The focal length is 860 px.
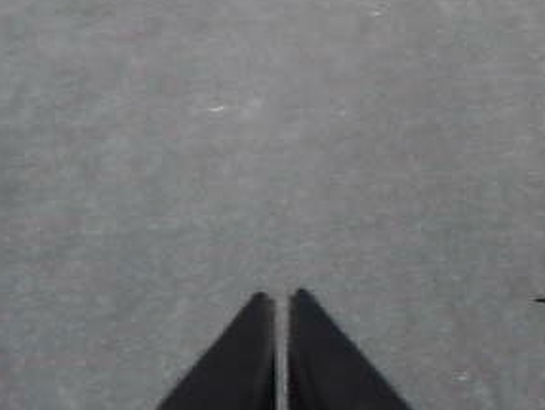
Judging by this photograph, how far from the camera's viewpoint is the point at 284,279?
11.49 inches

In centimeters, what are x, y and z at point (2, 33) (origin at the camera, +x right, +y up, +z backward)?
(-14.5, 9.2, -46.1)

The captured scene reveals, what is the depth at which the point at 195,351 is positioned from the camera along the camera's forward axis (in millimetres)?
274

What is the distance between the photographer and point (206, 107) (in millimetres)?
377

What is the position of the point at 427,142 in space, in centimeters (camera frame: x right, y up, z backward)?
(6.1, 2.5, -33.7)

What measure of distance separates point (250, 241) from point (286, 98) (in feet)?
0.296

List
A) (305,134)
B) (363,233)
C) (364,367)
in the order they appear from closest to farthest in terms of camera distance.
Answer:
(364,367), (363,233), (305,134)

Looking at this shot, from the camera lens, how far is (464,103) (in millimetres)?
353

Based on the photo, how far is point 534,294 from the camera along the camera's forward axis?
0.271 m

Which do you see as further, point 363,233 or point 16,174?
point 16,174

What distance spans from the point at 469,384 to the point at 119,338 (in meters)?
0.110

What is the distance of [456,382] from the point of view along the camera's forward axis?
9.92 inches

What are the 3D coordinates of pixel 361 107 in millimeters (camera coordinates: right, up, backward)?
(37, 41, -360)

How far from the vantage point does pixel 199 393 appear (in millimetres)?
95

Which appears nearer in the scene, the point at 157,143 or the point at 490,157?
the point at 490,157

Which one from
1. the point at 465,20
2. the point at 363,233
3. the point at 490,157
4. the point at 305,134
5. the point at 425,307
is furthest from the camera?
the point at 465,20

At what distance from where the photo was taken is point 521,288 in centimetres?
27.4

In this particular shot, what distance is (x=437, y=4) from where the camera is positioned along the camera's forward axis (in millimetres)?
419

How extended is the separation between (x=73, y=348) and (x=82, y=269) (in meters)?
0.035

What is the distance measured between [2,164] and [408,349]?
19.5 cm

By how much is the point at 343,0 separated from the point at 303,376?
0.361 metres

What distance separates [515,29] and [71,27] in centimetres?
22.9

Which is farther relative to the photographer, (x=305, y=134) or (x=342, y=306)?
(x=305, y=134)
